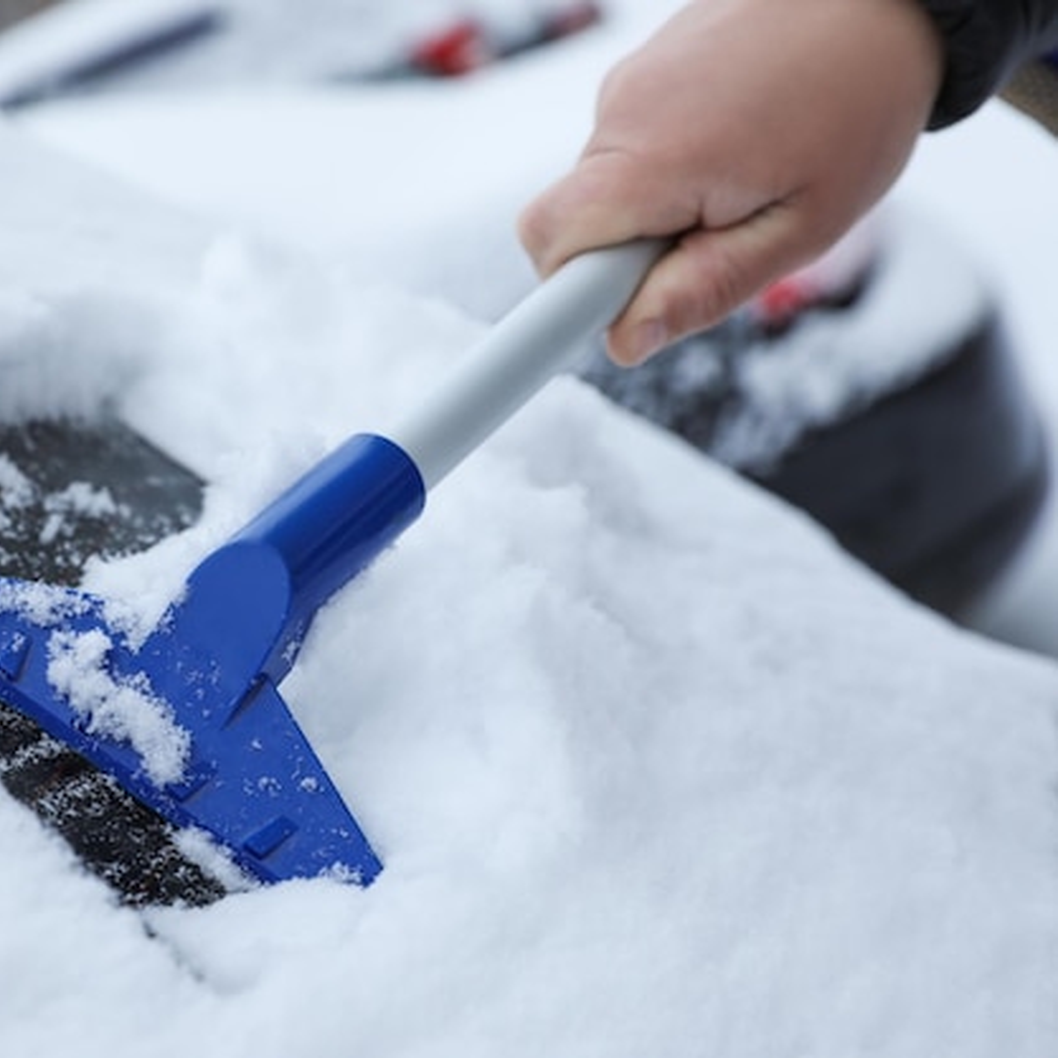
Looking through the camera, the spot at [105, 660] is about fifty-four centimetres away.
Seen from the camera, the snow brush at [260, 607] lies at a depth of fifty-four centimetres.
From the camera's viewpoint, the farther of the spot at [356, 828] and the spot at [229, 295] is the spot at [229, 295].
